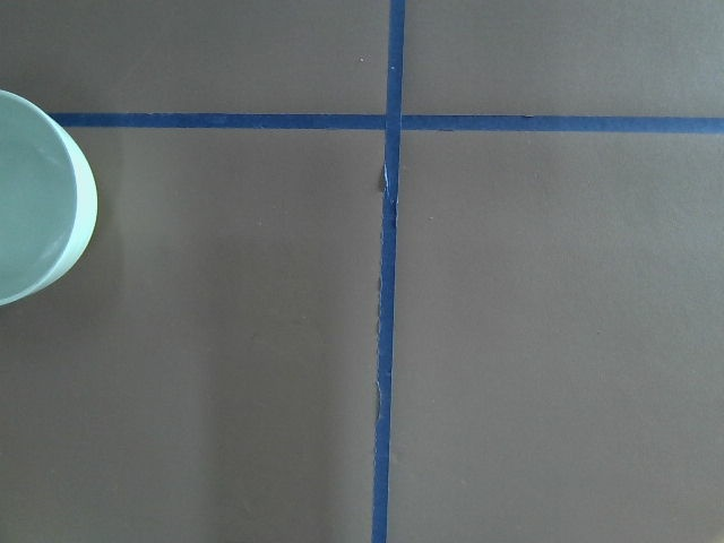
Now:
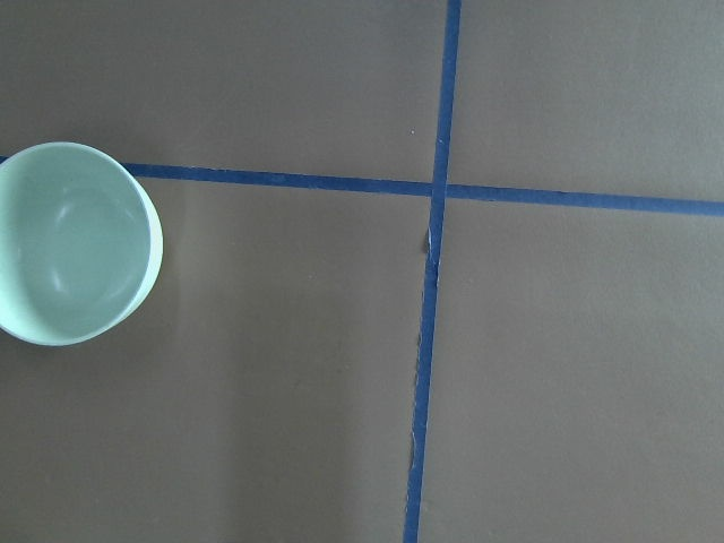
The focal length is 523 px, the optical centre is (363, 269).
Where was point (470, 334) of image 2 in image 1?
[433, 275]
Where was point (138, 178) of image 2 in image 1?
[67, 127]
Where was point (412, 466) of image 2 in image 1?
[379, 418]
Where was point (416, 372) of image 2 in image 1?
[379, 319]
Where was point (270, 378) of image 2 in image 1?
[225, 334]
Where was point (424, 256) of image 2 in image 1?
[381, 194]
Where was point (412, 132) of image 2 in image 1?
[361, 60]
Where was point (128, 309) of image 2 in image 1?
[59, 265]
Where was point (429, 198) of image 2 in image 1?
[383, 132]
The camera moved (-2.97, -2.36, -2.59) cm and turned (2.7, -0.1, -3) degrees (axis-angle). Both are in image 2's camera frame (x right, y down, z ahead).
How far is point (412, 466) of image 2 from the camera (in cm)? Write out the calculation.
Match in image 1: (379, 418)
Lens distortion: small
Without the rotation = (379, 418) rotated by (-2.7, 0.1, 3) degrees = (372, 446)
Parallax in x = 372 - 412 = -40 px
Pixels from centre = 372 - 363 = 9 px
Depth = (focal length * move right - pixels from centre * move ahead) / parallax = (523 * (-2.97) - 9 * (-2.59)) / (-40) = (-1553.31 - (-23.31)) / (-40) = -1530 / (-40) = 38.2 cm
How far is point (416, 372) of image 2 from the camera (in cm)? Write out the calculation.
Match in image 1: (379, 319)
Lens distortion: small
Without the rotation = (379, 319) rotated by (-2.7, 0.1, 3) degrees = (377, 345)
Parallax in x = 377 - 416 = -39 px
Pixels from centre = 377 - 363 = 14 px
Depth = (focal length * move right - pixels from centre * move ahead) / parallax = (523 * (-2.97) - 14 * (-2.59)) / (-39) = (-1553.31 - (-36.26)) / (-39) = -1517.05 / (-39) = 38.9 cm
